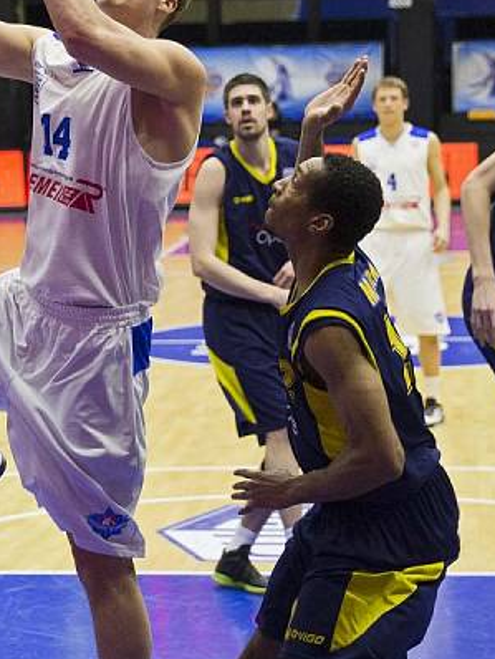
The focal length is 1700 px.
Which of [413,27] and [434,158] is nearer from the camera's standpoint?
[434,158]

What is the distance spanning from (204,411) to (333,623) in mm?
6315

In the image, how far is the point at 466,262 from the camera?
16.3m

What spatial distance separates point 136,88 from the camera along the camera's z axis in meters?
3.89

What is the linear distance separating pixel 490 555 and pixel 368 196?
345 centimetres

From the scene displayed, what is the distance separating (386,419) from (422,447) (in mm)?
312

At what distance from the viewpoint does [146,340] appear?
418 cm

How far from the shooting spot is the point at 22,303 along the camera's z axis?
13.6 ft

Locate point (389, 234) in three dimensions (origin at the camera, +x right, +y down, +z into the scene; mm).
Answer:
(866, -579, 10341)

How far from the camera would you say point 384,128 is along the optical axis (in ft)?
34.1

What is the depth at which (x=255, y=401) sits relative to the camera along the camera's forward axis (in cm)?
642

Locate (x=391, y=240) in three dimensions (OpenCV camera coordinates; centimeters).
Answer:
(87, -54, 1032)

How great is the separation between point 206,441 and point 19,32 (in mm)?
4941

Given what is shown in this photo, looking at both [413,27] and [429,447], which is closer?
[429,447]

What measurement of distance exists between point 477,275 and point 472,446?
3.36 metres

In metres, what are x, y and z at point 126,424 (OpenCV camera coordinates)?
(-0.29, 0.23, 4.06)

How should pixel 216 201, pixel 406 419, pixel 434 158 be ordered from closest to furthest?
pixel 406 419, pixel 216 201, pixel 434 158

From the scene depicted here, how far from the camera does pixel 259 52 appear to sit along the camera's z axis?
23367mm

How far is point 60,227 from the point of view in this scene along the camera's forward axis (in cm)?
405

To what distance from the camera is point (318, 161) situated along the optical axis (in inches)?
143

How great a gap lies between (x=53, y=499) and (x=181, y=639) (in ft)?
6.08

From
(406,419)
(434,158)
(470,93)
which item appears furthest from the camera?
(470,93)

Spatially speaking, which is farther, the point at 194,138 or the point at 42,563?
the point at 42,563
